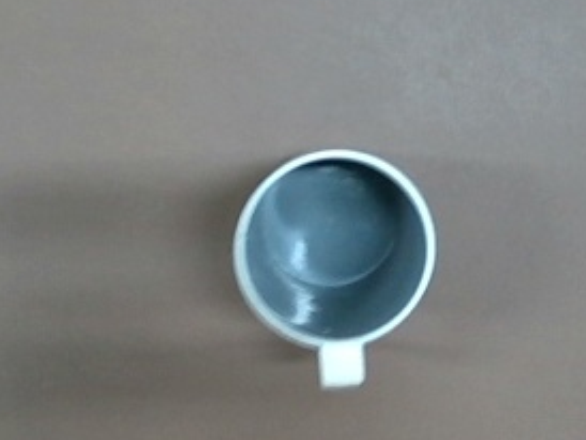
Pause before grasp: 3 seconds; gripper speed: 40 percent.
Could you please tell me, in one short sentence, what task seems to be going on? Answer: The camera is looking down at a mug, possibly before picking it up.
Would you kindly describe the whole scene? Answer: A mug with a white rim and a shiny grey-blue interior is seen from above on a plain brownish surface. Its white handle points toward the bottom of the photo, and the mug looks empty. Soft shadows fall on the surface, and nothing else is in view.
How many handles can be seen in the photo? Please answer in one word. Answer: One
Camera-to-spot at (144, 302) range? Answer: 44.1 cm
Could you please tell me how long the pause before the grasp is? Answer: 3 seconds
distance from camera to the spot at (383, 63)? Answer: 41.9 cm
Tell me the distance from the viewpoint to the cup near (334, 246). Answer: 42.6 cm
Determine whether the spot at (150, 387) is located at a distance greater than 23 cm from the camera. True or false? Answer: True
